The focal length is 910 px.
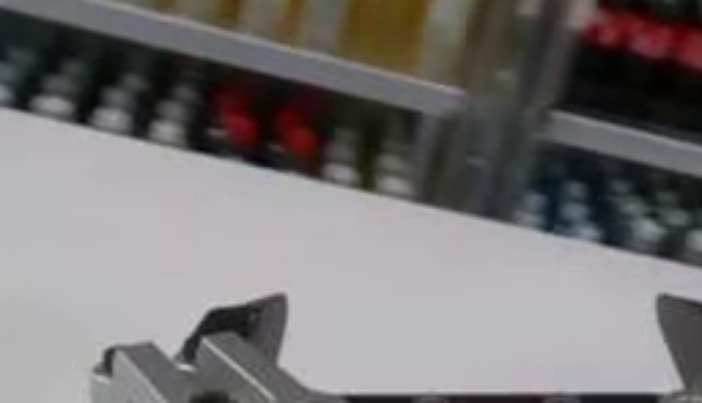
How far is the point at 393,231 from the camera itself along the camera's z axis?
0.596 m

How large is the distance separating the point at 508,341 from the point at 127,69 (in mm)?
865

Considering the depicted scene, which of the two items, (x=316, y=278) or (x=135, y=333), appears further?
(x=316, y=278)

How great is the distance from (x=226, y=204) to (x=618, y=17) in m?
0.667

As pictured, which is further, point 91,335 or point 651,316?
point 651,316

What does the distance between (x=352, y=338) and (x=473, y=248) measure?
0.145 meters

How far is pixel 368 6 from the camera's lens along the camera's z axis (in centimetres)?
105.7

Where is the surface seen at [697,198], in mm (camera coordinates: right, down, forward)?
(533, -4, 1356)

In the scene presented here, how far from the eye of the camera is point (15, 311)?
44.4 cm

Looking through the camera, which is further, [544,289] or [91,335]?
[544,289]

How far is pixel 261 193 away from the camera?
0.595m

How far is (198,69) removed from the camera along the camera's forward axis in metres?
1.254

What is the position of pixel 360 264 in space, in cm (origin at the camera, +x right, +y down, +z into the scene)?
(0.7, 3.7, 55.4)

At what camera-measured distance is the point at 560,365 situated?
514mm

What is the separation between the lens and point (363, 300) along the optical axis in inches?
20.54

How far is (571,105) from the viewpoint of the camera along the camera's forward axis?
111.6 cm

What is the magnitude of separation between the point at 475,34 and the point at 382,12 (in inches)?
4.51

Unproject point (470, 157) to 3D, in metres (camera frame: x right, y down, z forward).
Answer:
(0.142, -0.052, 1.056)

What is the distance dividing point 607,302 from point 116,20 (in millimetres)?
672

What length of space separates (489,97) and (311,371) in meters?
0.622

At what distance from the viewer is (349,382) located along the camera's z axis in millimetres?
460
